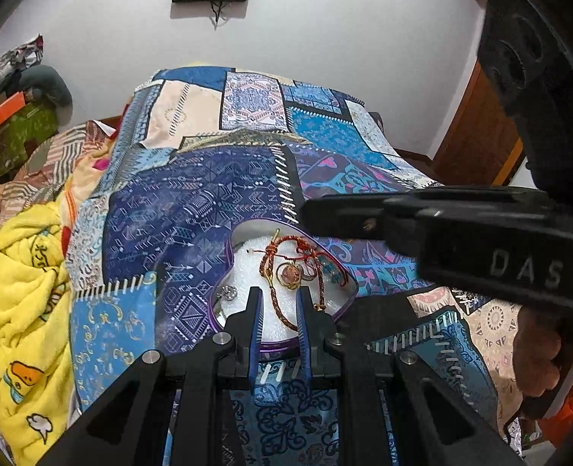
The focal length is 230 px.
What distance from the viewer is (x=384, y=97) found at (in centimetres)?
142.0

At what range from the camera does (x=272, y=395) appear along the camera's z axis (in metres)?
0.118

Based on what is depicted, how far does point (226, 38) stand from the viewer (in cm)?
92.1

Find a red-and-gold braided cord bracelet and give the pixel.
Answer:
(276, 279)

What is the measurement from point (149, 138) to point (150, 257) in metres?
0.295

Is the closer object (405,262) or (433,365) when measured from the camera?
(433,365)

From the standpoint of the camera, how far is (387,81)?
1.316 meters

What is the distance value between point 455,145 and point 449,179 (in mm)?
329

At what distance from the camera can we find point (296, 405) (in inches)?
4.55

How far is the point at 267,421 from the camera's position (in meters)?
0.106

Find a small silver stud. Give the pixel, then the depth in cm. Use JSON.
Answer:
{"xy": [229, 292], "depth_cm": 14.4}

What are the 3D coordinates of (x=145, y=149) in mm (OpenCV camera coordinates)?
(-224, -134, 306)

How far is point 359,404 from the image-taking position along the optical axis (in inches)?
1.76

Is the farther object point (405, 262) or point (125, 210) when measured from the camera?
point (405, 262)

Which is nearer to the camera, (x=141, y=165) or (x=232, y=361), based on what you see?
(x=232, y=361)

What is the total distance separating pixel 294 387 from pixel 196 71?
2.431 ft

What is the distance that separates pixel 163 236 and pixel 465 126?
2.257 m

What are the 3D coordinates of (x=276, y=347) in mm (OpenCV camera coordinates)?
(-6, 65, 120)

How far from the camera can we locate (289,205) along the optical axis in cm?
23.5
